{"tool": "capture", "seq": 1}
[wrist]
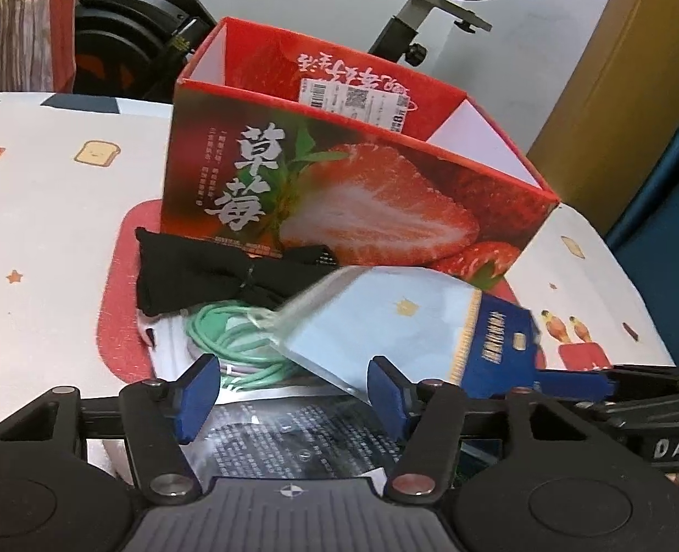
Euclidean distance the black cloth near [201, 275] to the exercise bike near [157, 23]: 69 cm
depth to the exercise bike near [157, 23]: 64 cm
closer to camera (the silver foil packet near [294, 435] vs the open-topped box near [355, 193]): the silver foil packet
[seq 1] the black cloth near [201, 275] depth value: 25 cm
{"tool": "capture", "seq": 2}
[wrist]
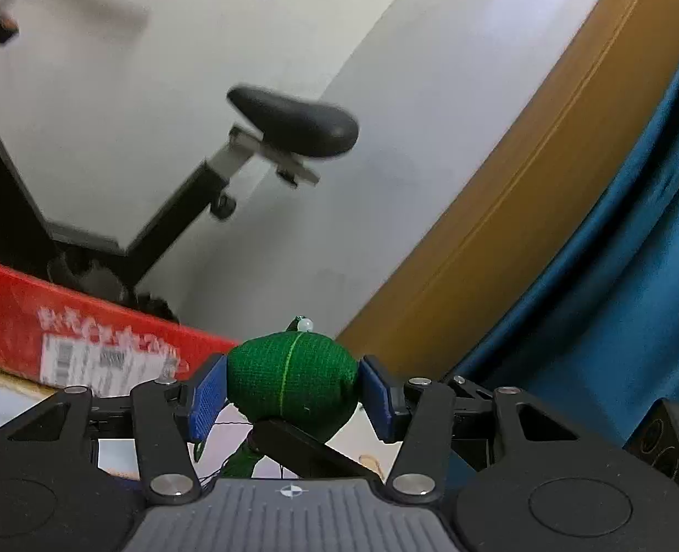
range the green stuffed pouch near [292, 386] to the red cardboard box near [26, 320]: 27 cm
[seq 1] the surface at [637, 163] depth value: 70 cm
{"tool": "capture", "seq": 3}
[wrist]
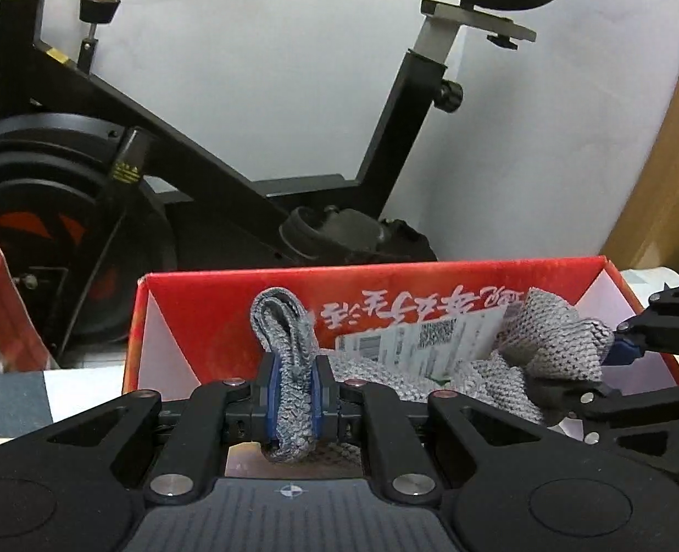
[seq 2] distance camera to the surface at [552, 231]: 71 cm
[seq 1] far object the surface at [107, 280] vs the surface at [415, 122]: the surface at [415, 122]
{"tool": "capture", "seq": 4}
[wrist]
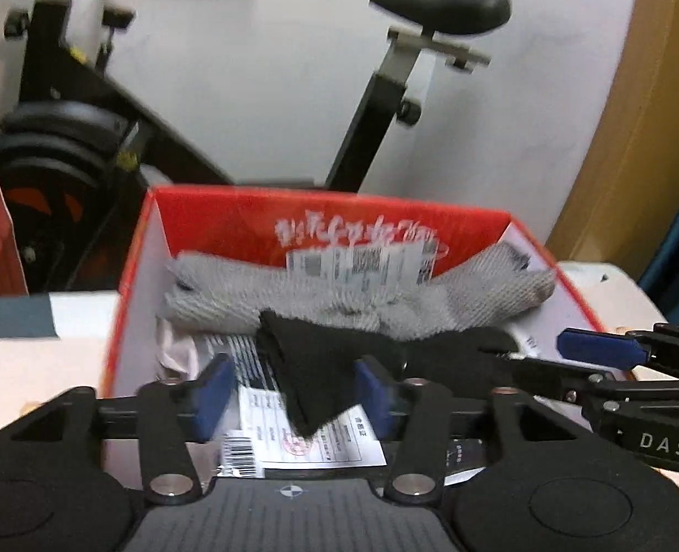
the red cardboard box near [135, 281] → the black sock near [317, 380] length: 11 cm
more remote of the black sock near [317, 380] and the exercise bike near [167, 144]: the exercise bike
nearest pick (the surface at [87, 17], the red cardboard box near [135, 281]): the red cardboard box near [135, 281]
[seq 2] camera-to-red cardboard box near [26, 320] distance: 26 cm
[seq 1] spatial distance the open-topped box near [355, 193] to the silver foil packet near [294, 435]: 17 cm
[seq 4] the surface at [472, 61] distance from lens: 67 cm
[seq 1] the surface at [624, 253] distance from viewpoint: 63 cm
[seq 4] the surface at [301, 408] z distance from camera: 20 cm
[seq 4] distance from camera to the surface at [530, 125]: 67 cm
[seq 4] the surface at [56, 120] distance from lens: 51 cm
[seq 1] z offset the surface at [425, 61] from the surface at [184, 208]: 82 cm
